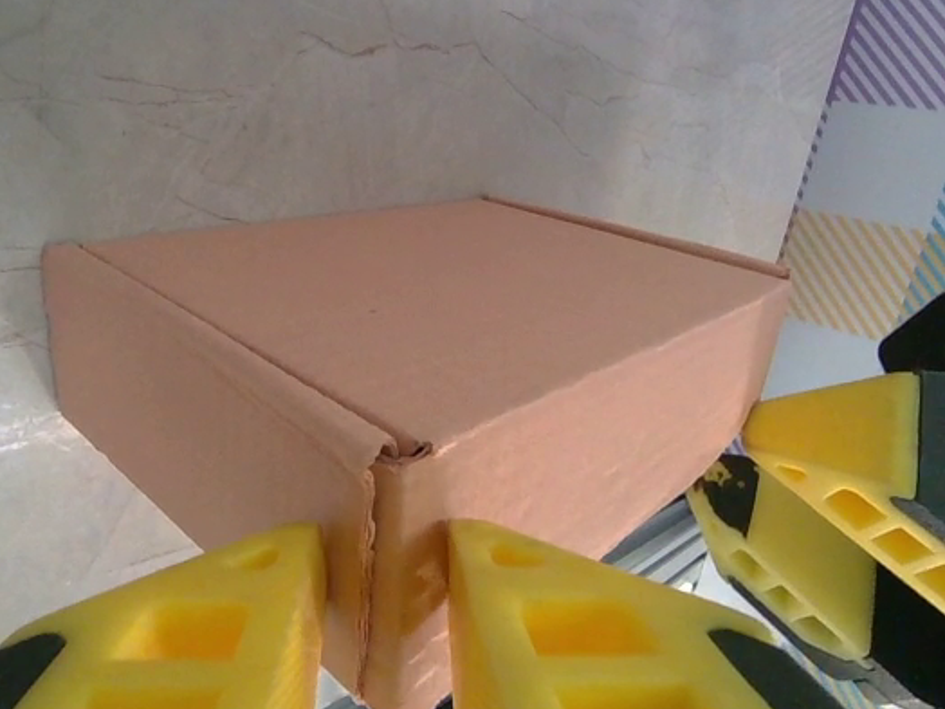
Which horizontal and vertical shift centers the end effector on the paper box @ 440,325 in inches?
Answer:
right 0.4 inches; up 0.4 inches
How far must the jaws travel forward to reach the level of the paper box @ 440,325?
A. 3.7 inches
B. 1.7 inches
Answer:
B.
